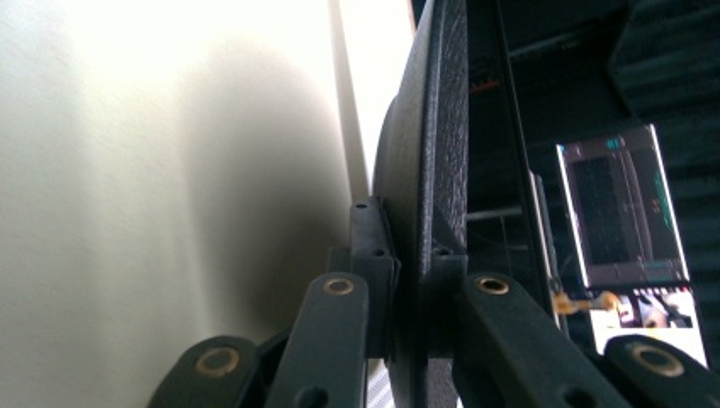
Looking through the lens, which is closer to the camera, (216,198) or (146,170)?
(146,170)

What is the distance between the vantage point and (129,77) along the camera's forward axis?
0.454ft

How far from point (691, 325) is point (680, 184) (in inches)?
24.16

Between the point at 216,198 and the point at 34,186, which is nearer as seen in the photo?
the point at 34,186

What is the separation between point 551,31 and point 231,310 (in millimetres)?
1712

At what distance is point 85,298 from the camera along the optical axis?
4.53 inches

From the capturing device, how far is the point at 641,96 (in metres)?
1.664

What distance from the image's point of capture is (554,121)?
1.695 m

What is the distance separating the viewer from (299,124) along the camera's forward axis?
0.229m

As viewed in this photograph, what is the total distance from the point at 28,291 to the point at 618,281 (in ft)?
5.737

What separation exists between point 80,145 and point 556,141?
5.558 feet

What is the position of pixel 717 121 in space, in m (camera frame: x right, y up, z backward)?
(1.502, 0.345, -1.542)

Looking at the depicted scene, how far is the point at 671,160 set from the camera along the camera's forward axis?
1.601 meters

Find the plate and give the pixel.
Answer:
(433, 153)

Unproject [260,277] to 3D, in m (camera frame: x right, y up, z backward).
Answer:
(-0.049, -0.036, -0.182)

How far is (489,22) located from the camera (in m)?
1.463

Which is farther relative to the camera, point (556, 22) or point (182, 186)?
point (556, 22)

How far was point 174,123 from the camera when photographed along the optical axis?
152 millimetres
